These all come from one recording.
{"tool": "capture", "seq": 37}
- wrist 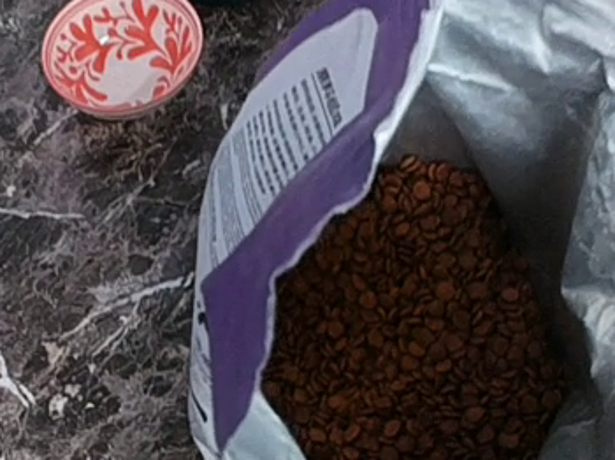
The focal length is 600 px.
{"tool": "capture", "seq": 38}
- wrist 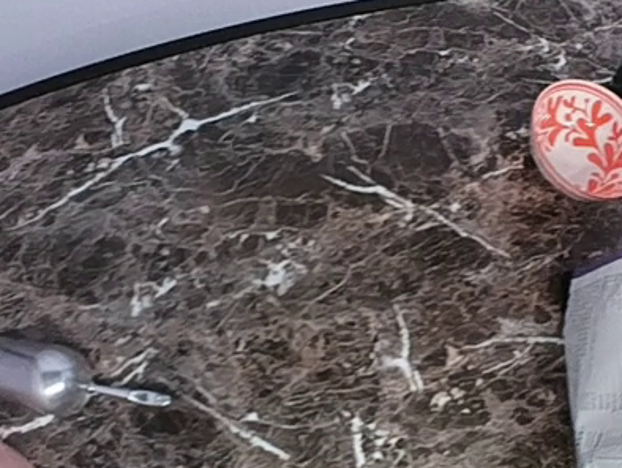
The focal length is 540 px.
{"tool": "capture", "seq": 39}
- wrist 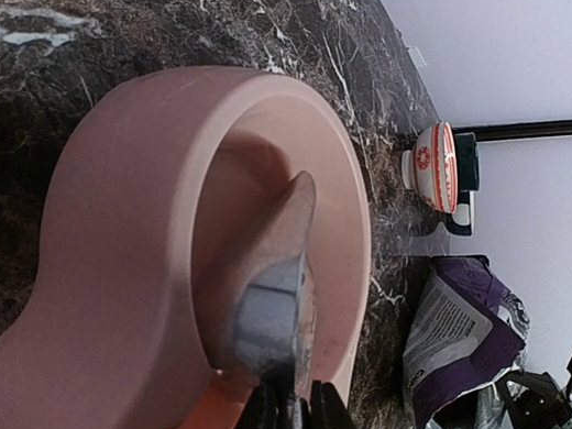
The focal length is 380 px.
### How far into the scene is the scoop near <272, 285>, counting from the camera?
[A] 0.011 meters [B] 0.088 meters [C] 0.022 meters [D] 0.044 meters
B

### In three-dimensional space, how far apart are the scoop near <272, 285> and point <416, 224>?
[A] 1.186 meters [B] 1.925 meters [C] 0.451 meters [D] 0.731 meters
C

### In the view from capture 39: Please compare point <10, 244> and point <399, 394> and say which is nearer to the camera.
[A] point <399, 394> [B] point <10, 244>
B

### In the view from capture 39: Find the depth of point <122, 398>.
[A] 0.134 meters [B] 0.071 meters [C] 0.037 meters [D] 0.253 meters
B

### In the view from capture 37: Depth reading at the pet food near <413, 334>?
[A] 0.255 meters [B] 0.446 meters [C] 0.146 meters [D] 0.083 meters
A

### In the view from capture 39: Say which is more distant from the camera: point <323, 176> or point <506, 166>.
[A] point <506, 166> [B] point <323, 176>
A

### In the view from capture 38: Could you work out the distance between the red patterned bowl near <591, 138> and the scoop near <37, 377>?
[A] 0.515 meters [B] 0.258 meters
A

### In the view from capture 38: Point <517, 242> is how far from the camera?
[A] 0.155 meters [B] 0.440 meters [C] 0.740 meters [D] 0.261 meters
B

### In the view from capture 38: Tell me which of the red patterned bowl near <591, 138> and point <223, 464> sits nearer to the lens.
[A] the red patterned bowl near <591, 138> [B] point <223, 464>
B

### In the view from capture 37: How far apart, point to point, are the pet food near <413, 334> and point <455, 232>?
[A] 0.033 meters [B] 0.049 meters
B

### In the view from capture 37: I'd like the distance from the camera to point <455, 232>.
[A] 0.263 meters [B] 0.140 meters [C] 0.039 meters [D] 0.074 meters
A

